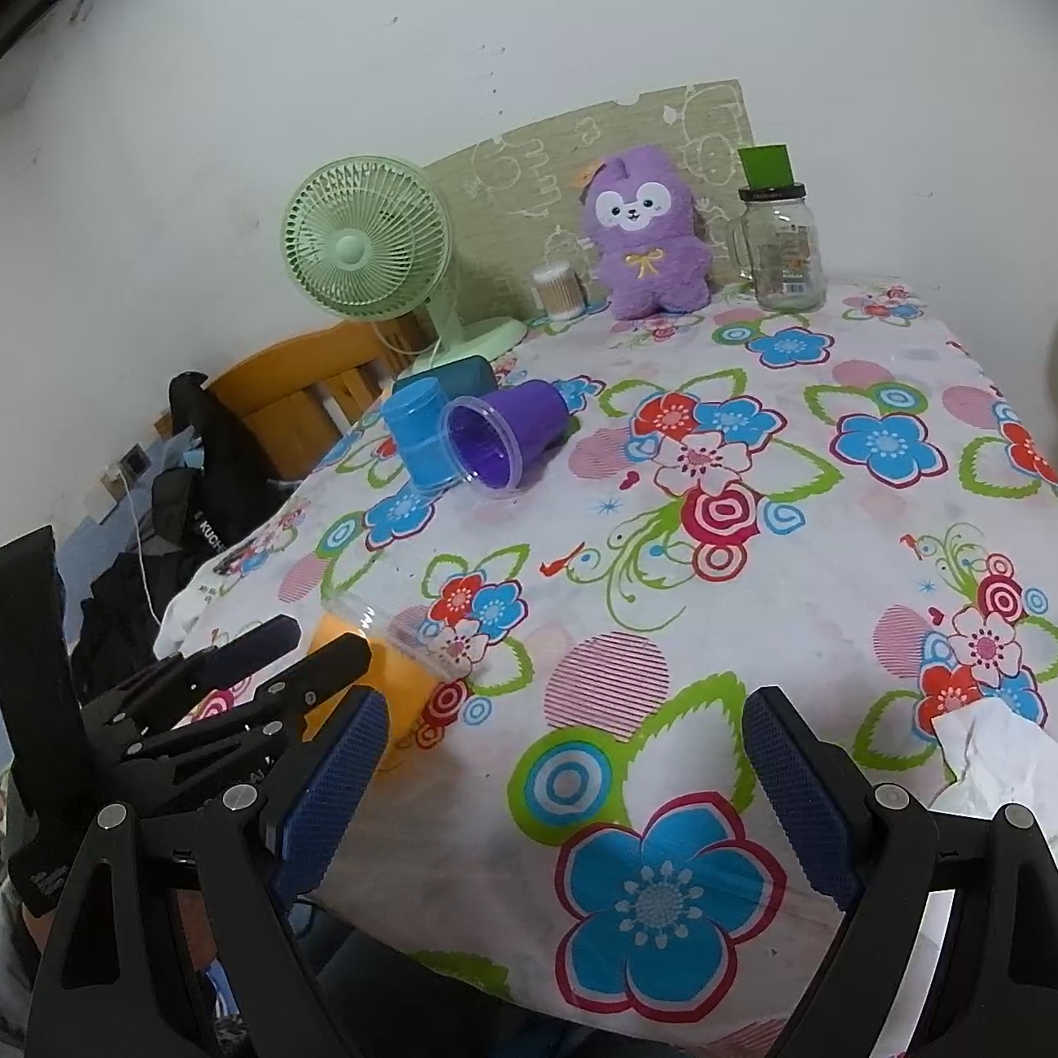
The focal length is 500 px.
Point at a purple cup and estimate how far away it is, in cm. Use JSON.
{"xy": [502, 431], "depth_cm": 32.3}
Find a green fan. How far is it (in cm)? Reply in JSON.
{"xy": [366, 229], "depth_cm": 43.5}
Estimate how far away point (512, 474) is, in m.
0.340
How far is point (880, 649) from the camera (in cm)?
18.8
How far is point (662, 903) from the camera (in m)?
0.149
